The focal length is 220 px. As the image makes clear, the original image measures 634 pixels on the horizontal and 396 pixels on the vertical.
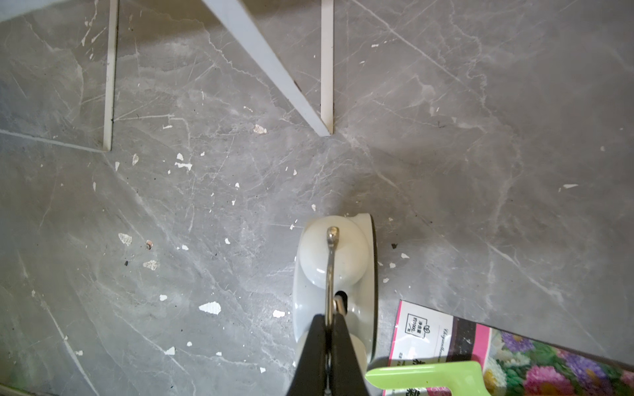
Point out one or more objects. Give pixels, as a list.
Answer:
- loose twin-bell clock [334, 271]

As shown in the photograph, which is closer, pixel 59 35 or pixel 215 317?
pixel 215 317

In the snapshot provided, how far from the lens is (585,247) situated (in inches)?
6.37

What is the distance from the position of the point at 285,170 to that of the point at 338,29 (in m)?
0.138

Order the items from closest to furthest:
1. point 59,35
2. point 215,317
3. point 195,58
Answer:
1. point 215,317
2. point 195,58
3. point 59,35

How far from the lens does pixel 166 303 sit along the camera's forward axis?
0.815ft

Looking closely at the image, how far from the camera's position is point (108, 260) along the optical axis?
0.273m

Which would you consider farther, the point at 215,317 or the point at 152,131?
the point at 152,131

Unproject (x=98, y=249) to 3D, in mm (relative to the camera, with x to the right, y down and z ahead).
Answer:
(-281, 58, 277)

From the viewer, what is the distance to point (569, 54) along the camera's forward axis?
0.560 feet

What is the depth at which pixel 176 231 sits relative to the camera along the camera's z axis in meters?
0.250

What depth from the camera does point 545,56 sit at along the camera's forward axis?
0.572 feet

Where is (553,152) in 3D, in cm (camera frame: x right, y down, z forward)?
(17.6, -3.3, 17.0)

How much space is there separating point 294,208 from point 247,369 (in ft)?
0.514

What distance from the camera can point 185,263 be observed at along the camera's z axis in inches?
9.65

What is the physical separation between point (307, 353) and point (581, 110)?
24.6cm

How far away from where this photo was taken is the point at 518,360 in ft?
0.546

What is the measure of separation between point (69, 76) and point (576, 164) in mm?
576
